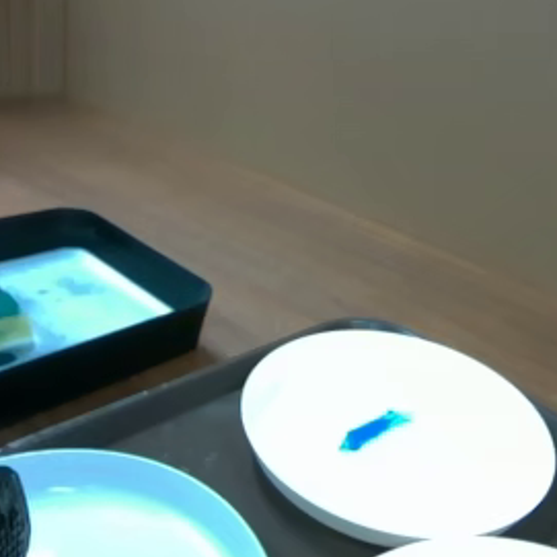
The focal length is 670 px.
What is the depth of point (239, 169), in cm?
83.9
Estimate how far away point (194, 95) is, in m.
0.88
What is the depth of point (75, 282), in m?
0.51
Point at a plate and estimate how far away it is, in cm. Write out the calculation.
Location: (401, 442)
Edge pixels: (243, 389), (547, 491)
Apparent size = sqrt((547 - 243)**2 + (491 - 389)**2) = 321 px
Actual size ~ 18.1 cm
Distance = focal length * actual size / apparent size = 670 * 18.1 / 321 = 37.8 cm
